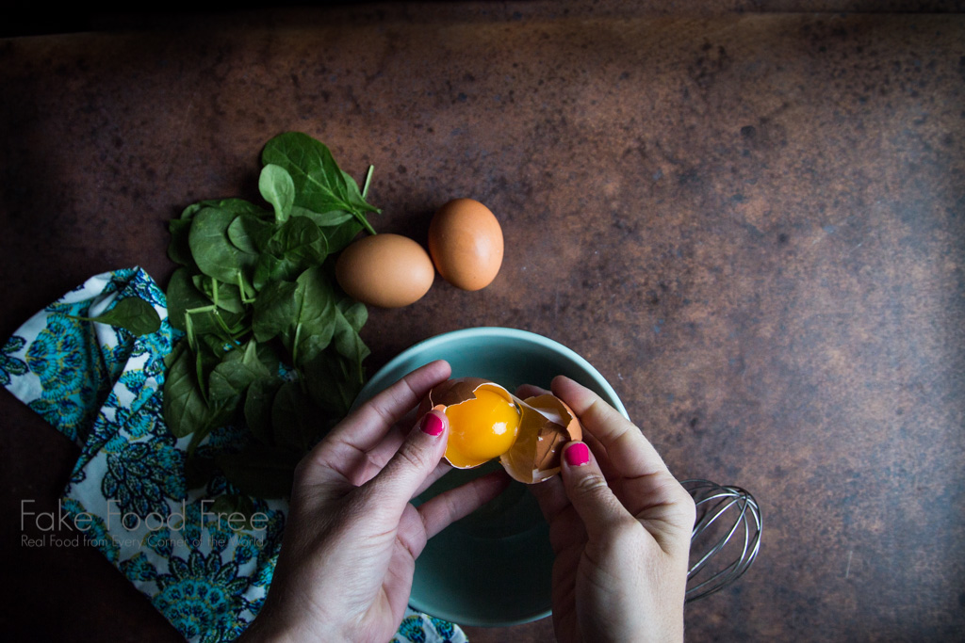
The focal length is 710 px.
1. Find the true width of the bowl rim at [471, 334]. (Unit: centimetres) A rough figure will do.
Approx. 15cm
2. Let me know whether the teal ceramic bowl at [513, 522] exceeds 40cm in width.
No
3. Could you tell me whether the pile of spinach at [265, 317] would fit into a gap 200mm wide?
Yes
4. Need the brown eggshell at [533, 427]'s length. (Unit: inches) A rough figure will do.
Approx. 3in
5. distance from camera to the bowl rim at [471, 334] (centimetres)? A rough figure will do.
Approx. 36cm
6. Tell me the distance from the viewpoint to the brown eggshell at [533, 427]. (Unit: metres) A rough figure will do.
Approx. 0.34m
